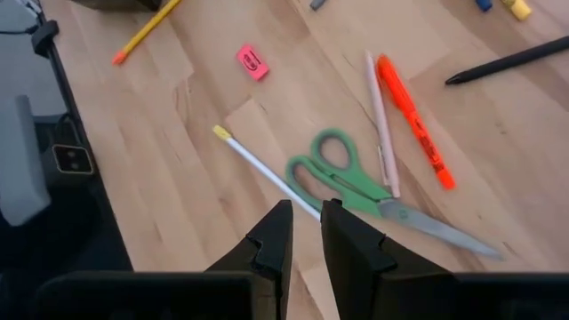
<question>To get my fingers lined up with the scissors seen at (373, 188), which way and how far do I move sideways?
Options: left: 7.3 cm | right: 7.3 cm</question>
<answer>right: 7.3 cm</answer>
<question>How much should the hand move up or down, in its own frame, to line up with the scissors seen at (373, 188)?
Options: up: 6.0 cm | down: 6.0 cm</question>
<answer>down: 6.0 cm</answer>
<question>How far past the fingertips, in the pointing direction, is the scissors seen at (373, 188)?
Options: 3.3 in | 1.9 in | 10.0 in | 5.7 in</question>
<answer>5.7 in</answer>
